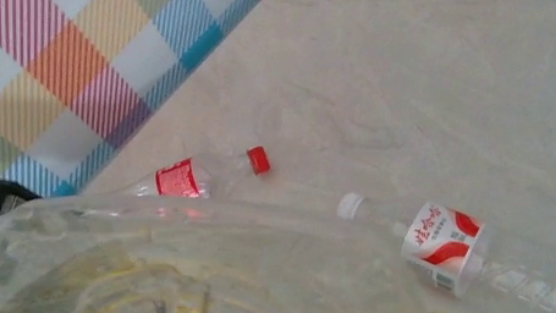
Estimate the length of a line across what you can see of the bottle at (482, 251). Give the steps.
Actual span ≈ 7.0 cm
Opposite edges: (464, 298), (493, 226)
Span in the image = √((493 - 464)² + (298 - 226)²) = 78 px
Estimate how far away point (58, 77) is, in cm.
65.4
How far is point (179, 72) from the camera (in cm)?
78.4
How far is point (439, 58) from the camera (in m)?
0.543
